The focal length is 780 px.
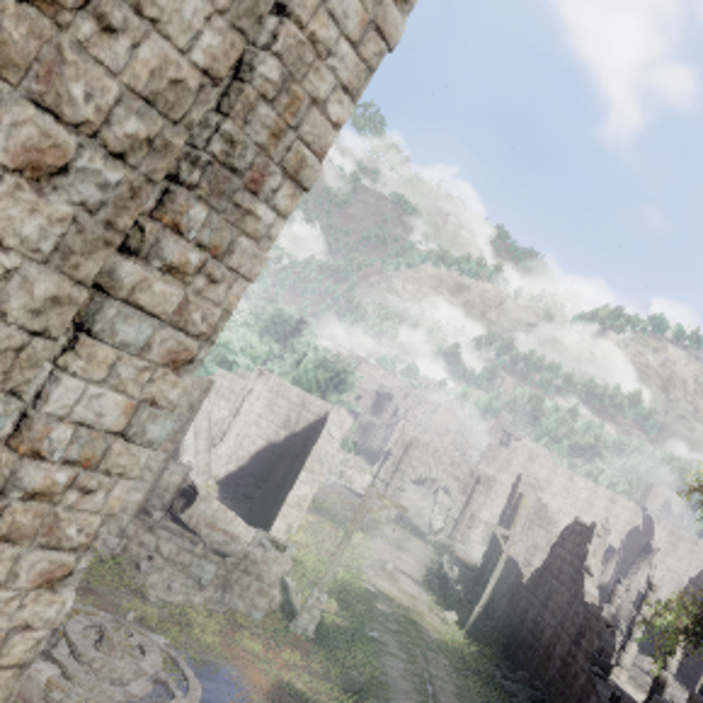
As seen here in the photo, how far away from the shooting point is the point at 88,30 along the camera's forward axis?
5308mm

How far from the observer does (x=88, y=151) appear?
18.8ft

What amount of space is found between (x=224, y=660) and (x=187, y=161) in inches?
673

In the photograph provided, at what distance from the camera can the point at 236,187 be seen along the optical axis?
6.61 meters

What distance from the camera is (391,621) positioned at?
1229 inches

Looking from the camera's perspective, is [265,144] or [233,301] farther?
[233,301]

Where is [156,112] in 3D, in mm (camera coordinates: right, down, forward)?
(-1495, -1880, 6008)

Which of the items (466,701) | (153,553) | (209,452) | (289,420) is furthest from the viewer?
(289,420)

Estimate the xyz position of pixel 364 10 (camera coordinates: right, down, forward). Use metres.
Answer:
(0.13, -3.16, 6.83)

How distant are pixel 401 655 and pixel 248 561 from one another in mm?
7145

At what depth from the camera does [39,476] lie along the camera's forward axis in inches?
251

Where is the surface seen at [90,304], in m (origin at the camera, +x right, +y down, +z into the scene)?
(-1.98, -0.41, 6.23)

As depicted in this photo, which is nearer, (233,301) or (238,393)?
(233,301)

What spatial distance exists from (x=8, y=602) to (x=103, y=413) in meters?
1.59

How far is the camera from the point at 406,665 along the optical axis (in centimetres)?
2690

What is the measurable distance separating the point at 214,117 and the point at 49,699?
498 inches

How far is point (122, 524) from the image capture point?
2418 cm

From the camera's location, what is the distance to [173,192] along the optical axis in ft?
20.4

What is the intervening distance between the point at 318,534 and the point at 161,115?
35728 mm

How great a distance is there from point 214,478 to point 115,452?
3614 centimetres

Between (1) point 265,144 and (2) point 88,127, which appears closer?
(2) point 88,127

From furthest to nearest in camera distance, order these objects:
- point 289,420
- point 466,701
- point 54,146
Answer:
1. point 289,420
2. point 466,701
3. point 54,146

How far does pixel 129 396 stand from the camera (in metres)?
6.74
